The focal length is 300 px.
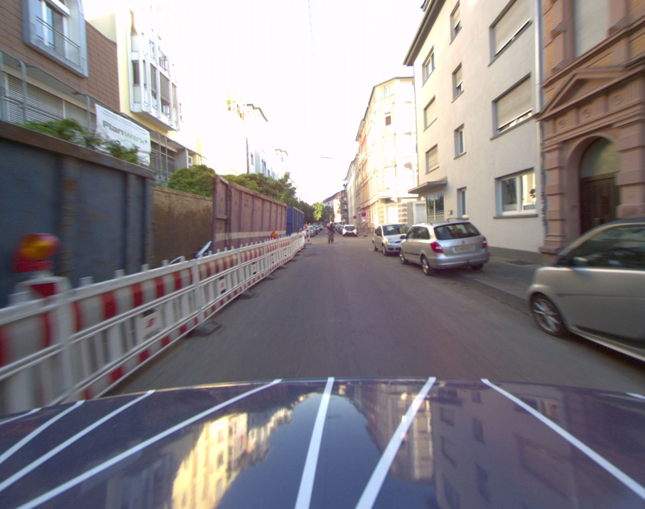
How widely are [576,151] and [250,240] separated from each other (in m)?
8.69

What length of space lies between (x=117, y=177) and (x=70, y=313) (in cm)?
166

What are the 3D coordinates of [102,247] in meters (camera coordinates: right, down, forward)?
(-2.41, -0.09, 3.38)

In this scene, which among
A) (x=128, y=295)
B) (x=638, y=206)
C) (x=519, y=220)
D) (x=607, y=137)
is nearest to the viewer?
(x=128, y=295)

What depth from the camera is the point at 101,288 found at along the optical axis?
343cm

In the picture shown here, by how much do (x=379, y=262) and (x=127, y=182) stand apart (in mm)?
10262

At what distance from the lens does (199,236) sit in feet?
36.0

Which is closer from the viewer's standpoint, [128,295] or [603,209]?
[128,295]

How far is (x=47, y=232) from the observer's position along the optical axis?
2.62 meters

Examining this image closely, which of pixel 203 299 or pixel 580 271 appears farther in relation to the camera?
pixel 203 299

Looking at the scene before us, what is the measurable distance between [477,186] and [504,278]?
5.51 meters

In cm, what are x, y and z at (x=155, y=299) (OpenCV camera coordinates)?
(-200, 53, 372)

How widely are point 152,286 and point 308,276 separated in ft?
20.9

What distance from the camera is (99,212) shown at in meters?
3.28

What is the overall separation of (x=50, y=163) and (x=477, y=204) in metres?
12.9

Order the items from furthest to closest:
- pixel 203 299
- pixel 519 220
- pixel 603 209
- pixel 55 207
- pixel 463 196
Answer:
1. pixel 463 196
2. pixel 519 220
3. pixel 603 209
4. pixel 203 299
5. pixel 55 207

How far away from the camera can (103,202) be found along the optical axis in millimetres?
3336

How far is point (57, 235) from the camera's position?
270 centimetres

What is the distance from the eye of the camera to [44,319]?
233 centimetres

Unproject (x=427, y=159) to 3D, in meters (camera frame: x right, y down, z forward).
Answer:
(6.57, -5.89, 17.91)

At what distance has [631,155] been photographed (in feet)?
17.6

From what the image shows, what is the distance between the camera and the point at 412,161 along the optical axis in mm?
31144

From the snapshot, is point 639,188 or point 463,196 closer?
point 639,188
